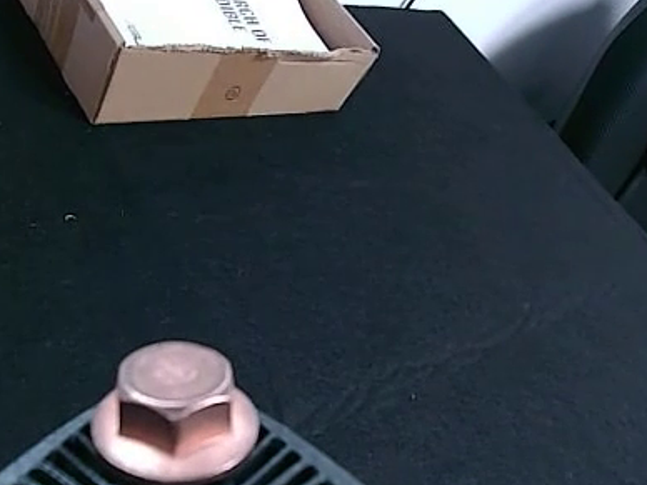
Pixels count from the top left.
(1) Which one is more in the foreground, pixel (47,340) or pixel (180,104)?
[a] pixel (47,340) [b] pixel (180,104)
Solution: a
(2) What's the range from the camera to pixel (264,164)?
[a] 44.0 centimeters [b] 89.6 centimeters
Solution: a
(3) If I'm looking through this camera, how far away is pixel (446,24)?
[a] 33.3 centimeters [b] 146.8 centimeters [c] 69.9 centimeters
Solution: c
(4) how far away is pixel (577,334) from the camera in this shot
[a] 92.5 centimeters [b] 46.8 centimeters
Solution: b
